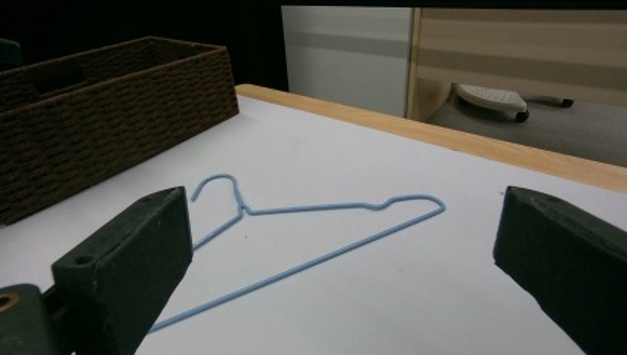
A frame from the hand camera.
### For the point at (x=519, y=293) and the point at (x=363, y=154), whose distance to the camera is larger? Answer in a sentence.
Checking the point at (x=519, y=293) against the point at (x=363, y=154), the farther from the camera turns out to be the point at (x=363, y=154).

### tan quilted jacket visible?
No.

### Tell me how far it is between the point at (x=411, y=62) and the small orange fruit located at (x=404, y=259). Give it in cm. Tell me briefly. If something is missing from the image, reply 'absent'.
absent

